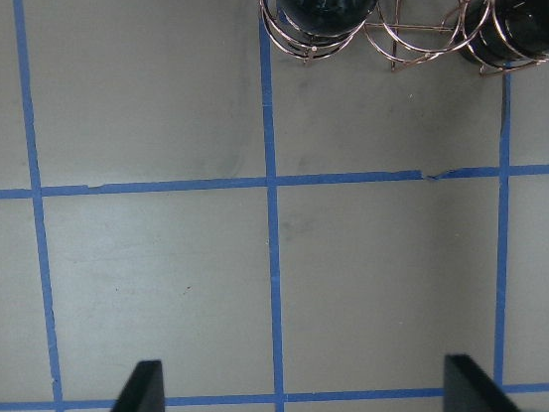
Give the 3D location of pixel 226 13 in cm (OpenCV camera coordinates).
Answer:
(-4.7, -19.0, 44.6)

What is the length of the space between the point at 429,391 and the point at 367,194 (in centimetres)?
23.0

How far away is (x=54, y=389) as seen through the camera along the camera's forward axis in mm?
509

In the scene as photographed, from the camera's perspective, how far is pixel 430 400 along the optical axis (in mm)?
509

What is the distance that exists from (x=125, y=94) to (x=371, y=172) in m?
0.26

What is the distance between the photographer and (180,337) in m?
0.50

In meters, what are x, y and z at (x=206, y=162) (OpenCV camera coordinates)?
(-0.069, -0.045, 0.470)

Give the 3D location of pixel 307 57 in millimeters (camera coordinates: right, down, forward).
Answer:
(29, -132, 403)

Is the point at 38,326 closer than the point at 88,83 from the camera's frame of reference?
No

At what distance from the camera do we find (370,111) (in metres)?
0.46

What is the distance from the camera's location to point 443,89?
457mm

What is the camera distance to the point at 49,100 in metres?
0.46

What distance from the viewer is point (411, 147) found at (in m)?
0.47

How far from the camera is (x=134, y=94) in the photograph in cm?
45.9

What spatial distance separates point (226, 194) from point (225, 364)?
7.40 inches

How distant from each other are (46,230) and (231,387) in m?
0.26

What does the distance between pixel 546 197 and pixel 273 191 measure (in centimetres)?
28.1

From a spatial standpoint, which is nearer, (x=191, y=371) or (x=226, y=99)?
(x=226, y=99)

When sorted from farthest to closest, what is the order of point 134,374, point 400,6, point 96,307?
1. point 96,307
2. point 400,6
3. point 134,374

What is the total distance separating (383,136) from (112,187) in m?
0.28

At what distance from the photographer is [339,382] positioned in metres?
0.51

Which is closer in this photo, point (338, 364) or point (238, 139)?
point (238, 139)

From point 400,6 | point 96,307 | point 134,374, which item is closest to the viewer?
point 134,374
